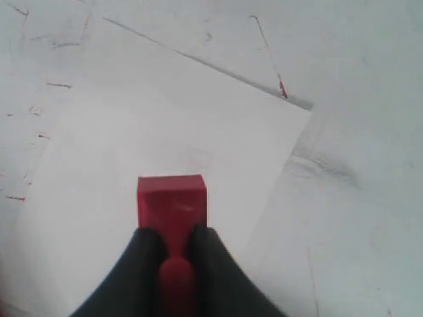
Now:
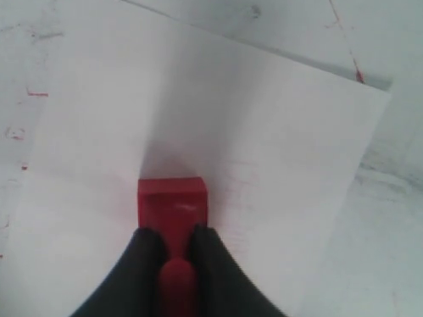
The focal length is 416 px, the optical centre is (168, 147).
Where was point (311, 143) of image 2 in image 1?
[246, 131]
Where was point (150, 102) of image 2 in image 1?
[132, 94]
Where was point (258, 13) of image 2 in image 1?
[210, 38]
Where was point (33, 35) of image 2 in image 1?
[54, 43]
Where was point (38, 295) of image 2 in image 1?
[43, 231]
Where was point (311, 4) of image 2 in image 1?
[247, 33]
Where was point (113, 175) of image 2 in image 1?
[102, 145]
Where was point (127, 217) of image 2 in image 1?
[111, 177]
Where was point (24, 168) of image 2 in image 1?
[40, 136]
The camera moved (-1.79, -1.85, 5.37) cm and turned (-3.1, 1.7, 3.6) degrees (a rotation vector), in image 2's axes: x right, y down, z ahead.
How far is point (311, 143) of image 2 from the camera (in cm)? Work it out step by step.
In image 1: (246, 131)
Lens distortion: small
With the camera's turn undone = (246, 131) rotated by (3.1, -1.7, -3.6) degrees = (232, 104)
Disparity in x = 232 - 311 = -79 px
Pixels from centre = 232 - 168 = 64 px
Depth = (focal length * move right - pixels from centre * move ahead) / disparity = (416 * (-1.79) - 64 * 5.37) / (-79) = (-744.64 - 343.68) / (-79) = -1088.32 / (-79) = 13.8 cm
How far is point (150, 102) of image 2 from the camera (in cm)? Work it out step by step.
In image 1: (132, 94)
Lens distortion: small
With the camera's turn undone = (132, 94) rotated by (3.1, -1.7, -3.6) degrees = (115, 74)
Disparity in x = 115 - 150 = -35 px
Pixels from centre = 115 - 168 = -53 px
Depth = (focal length * move right - pixels from centre * move ahead) / disparity = (416 * (-1.79) - (-53) * 5.37) / (-35) = (-744.64 - (-284.61)) / (-35) = -460.03 / (-35) = 13.1 cm
